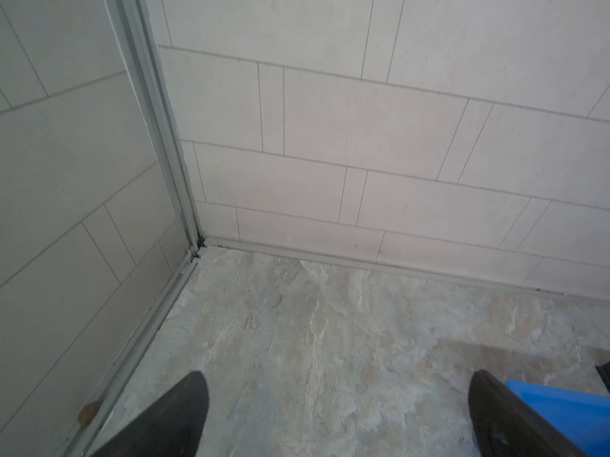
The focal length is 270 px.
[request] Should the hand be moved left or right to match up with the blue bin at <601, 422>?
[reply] right
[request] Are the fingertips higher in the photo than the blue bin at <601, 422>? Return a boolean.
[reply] true
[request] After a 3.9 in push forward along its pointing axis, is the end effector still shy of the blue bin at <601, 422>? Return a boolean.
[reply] true
